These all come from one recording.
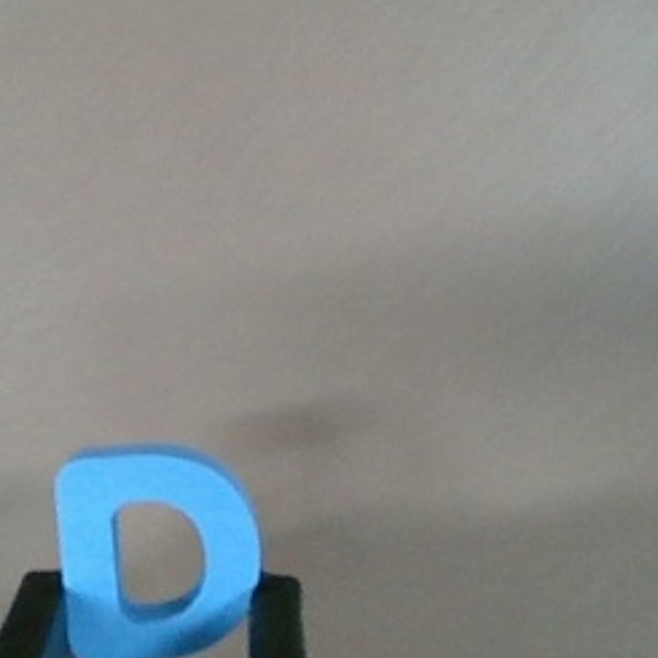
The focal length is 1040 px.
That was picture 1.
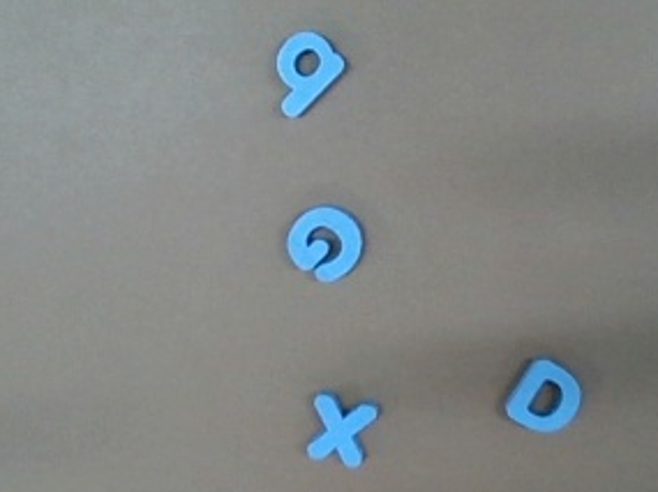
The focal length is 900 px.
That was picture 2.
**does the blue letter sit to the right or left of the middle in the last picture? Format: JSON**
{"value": "right"}

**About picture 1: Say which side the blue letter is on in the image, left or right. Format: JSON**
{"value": "left"}

